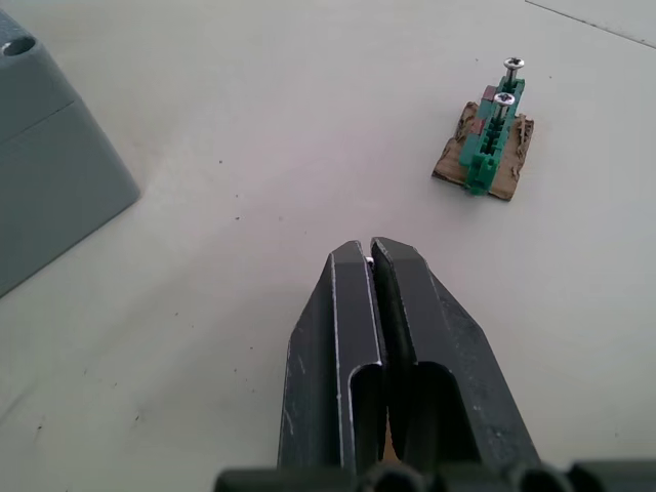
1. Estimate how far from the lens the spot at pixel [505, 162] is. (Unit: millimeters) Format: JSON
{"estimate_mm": 141}
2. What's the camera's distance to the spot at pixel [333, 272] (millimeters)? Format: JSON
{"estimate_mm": 77}
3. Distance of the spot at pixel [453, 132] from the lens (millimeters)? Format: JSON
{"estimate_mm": 155}
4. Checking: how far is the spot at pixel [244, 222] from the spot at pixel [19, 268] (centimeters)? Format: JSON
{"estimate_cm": 7.2}
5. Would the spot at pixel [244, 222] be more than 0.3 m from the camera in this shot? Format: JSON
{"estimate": false}
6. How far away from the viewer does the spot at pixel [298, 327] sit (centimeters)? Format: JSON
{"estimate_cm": 7.0}
